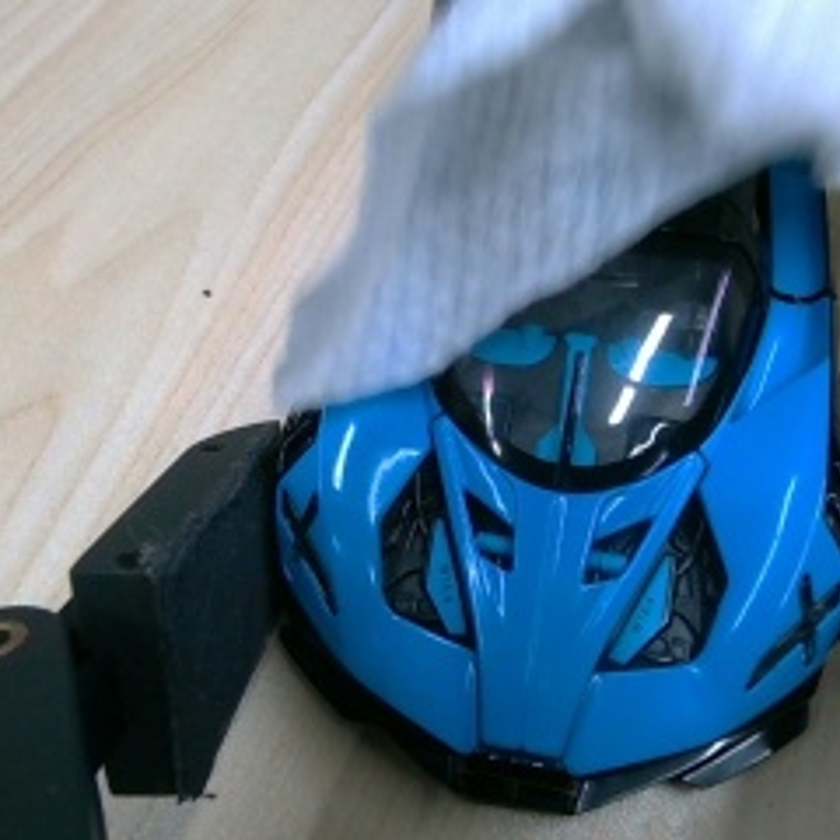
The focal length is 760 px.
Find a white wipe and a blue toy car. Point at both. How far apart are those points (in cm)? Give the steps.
White wipe: at (579, 113), depth ≈ 8.3 cm
Blue toy car: at (565, 516), depth ≈ 7.9 cm
Offset in the image plane ≈ 4.3 cm
Depth offset = 8.3 − 7.9 = 0.4 cm
Total distance = √(offset in the image plane² + depth offset²) = √(4.3² + 0.4²) = 4.3 cm
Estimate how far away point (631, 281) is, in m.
0.088
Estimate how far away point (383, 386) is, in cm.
8.6
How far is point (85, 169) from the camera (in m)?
0.145
